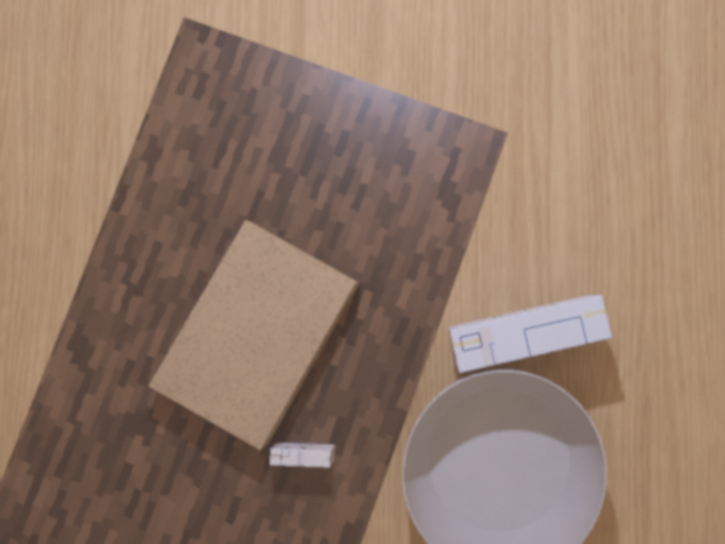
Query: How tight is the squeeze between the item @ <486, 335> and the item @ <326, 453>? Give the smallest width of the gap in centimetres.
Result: 14.8 cm.
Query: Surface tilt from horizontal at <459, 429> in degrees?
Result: 0°.
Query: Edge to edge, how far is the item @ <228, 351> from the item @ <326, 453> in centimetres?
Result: 0.8 cm.
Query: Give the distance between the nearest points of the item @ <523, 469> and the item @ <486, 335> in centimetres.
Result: 0.5 cm.
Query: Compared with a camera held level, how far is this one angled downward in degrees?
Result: 86°.
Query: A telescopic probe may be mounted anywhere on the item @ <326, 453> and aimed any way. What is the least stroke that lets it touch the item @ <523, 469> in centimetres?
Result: 7.6 cm.
